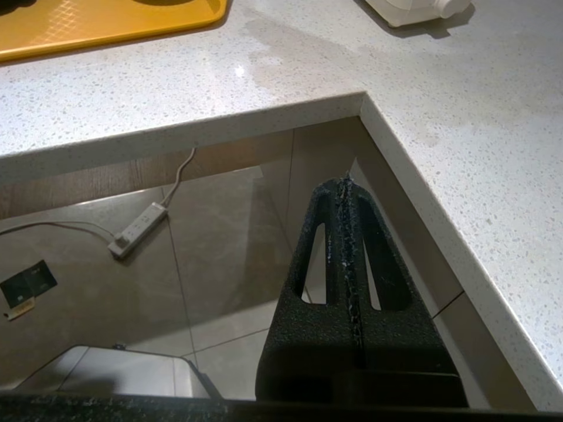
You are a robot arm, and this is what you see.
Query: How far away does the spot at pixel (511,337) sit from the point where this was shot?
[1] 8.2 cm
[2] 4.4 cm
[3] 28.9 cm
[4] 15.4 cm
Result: [3] 28.9 cm
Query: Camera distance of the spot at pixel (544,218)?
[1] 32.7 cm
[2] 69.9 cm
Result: [1] 32.7 cm
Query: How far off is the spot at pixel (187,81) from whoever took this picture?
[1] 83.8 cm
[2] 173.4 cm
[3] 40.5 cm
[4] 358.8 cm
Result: [3] 40.5 cm
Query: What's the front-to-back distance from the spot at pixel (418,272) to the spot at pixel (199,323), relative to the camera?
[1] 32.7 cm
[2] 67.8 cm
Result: [2] 67.8 cm
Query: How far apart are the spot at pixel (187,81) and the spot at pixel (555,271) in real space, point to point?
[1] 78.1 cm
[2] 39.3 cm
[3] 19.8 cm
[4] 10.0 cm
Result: [2] 39.3 cm
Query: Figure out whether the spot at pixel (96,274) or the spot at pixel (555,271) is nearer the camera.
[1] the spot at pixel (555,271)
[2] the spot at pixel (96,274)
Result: [1] the spot at pixel (555,271)
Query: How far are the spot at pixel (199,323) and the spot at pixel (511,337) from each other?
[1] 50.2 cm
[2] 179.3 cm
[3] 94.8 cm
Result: [3] 94.8 cm
